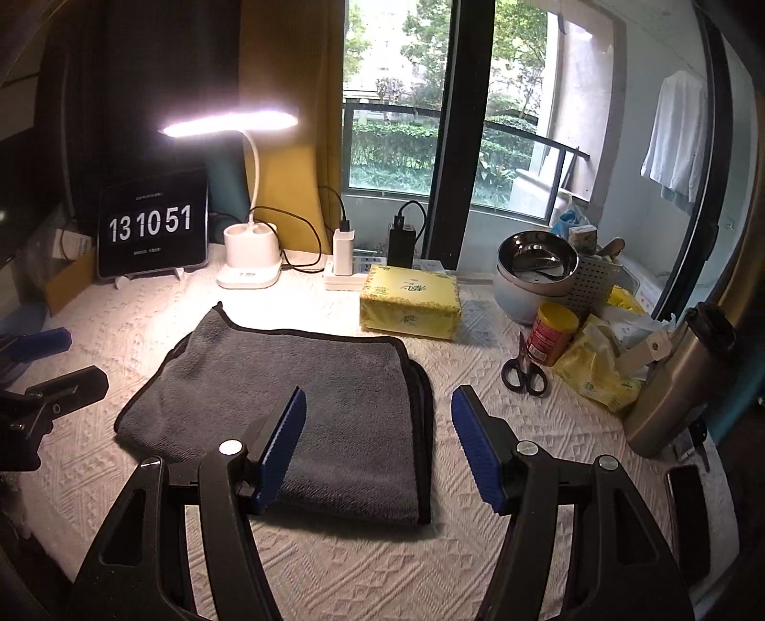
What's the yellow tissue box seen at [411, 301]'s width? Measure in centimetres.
11.8 cm
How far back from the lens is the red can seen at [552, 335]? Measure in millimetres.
306 mm
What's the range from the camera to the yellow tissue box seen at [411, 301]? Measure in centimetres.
33.7 cm
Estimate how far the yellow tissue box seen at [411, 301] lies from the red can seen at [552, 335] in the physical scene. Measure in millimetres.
176 mm
